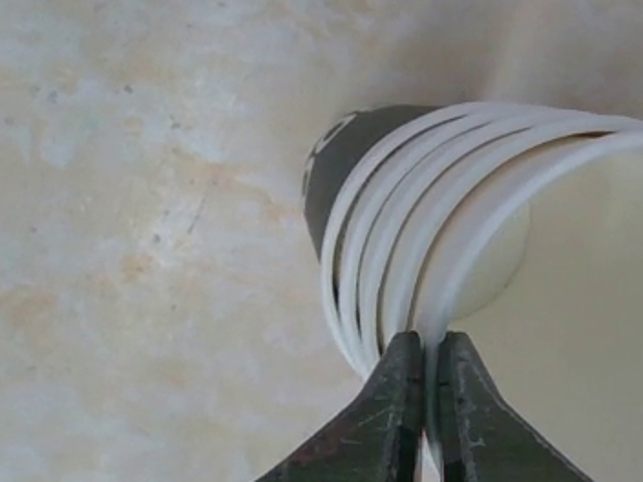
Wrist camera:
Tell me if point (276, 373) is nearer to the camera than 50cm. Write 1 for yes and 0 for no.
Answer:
1
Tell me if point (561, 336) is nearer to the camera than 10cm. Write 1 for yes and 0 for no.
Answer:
0
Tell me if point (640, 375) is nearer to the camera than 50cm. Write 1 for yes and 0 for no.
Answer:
1
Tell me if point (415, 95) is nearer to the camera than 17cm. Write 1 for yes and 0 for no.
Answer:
0
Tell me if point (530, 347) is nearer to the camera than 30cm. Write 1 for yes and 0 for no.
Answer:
1
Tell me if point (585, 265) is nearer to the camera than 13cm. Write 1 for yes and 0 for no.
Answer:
0
